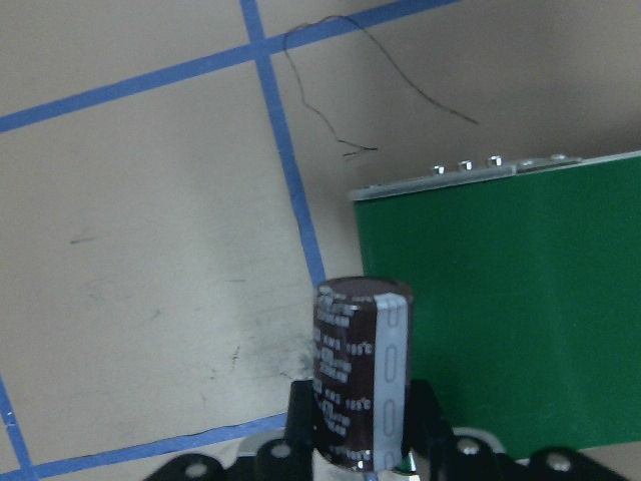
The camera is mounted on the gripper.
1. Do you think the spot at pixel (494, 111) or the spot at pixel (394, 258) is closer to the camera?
The spot at pixel (394, 258)
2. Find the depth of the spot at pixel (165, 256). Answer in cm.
31.2 cm
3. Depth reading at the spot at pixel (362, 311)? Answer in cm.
13.0 cm
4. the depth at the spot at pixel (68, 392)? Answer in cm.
32.8 cm
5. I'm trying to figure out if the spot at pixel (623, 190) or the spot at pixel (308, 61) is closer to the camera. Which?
The spot at pixel (623, 190)
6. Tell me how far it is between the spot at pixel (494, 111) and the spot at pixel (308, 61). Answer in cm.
12.1 cm
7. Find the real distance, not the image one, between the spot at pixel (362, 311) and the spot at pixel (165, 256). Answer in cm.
21.7 cm
